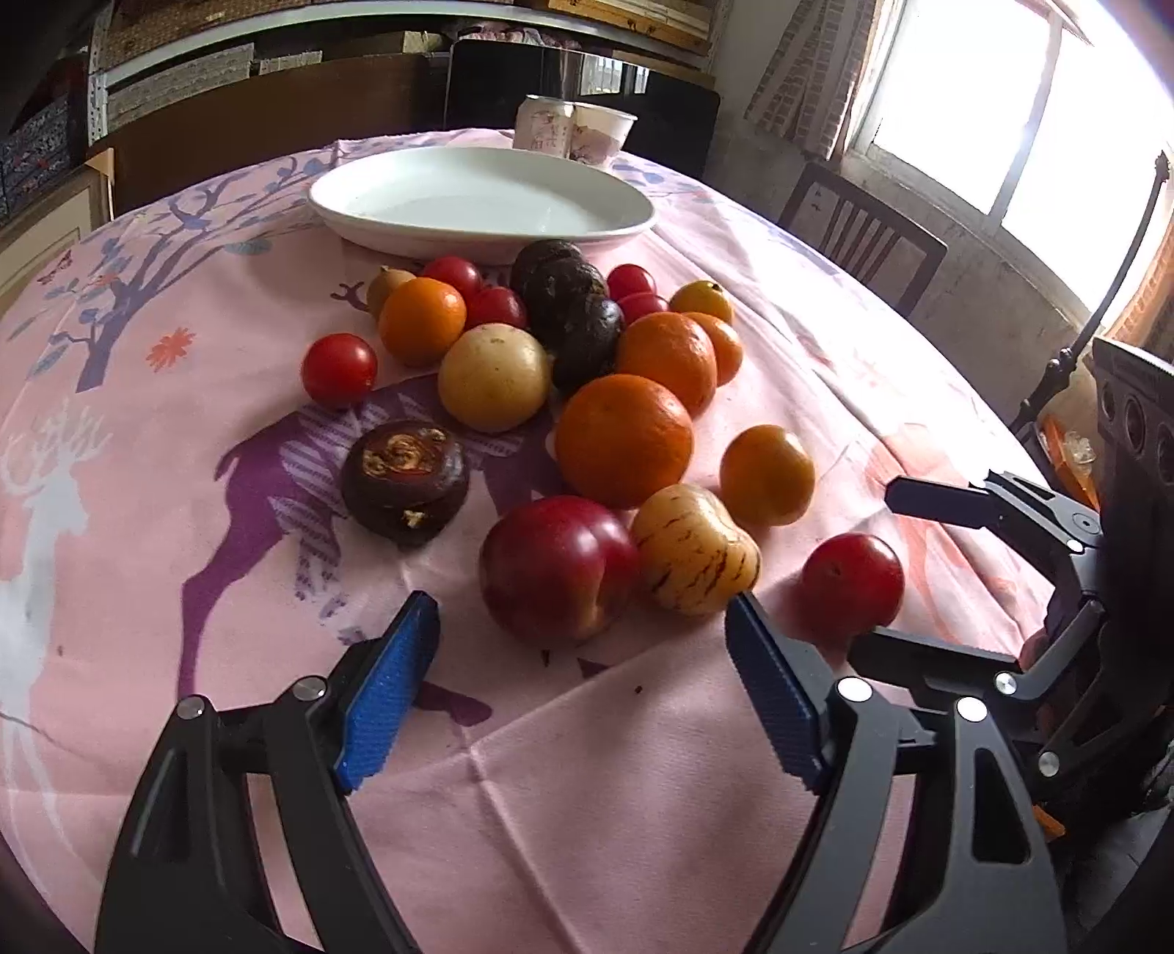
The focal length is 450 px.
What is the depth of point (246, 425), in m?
0.14
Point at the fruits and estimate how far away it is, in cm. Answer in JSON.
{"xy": [587, 410], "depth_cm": 14.4}
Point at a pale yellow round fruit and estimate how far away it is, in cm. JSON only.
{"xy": [493, 376], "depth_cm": 14.9}
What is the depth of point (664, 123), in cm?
111.0
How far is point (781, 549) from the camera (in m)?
0.16
